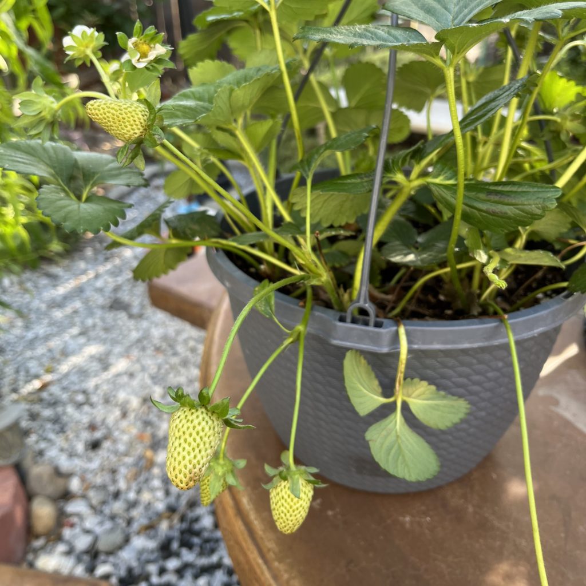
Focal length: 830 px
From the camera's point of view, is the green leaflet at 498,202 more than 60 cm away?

No.

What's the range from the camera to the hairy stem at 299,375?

50.9 cm.

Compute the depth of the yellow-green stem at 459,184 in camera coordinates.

46.8 cm.

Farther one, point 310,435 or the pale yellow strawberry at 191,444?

Point 310,435.

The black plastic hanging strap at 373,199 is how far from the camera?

47.0 cm.

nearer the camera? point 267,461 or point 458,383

Point 458,383.

